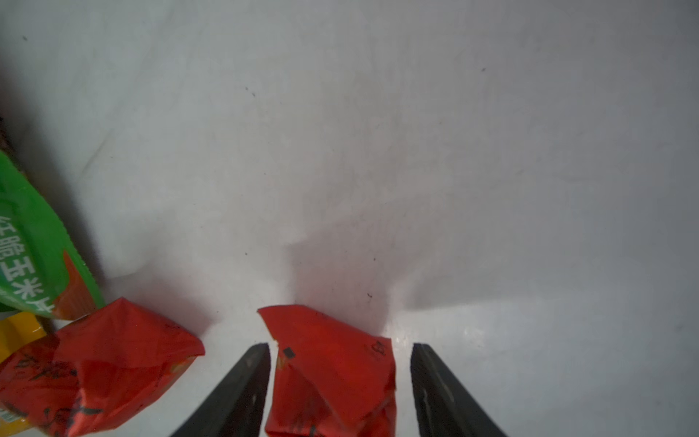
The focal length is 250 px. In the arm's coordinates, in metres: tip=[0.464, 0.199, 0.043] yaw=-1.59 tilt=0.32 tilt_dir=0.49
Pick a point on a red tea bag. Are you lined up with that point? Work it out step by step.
Red tea bag: at (332, 374)
Where the gripper would land: (344, 358)
Gap right in the image ≈ -0.001 m
Gap up in the image ≈ 0.008 m (measured parallel to the ground, though from here the point appears below the landing spot)
Image right, in the arm's axes = (cos(yaw), sin(yaw)) = (cos(-1.59), sin(-1.59)) = (-0.019, -1.000)
Image up, in the arm's axes = (-sin(yaw), cos(yaw)) = (1.000, -0.019)
Move = gap right × image right + gap up × image up = -0.001 × (-0.019, -1.000) + 0.008 × (1.000, -0.019) = (0.008, 0.001) m
Goal = tip + move = (0.464, 0.199) + (0.008, 0.001) = (0.472, 0.200) m
Distance to move = √(0.008² + 0.001²) = 0.008 m
Lined up (within 0.02 m)? 0.008 < 0.02, so yes
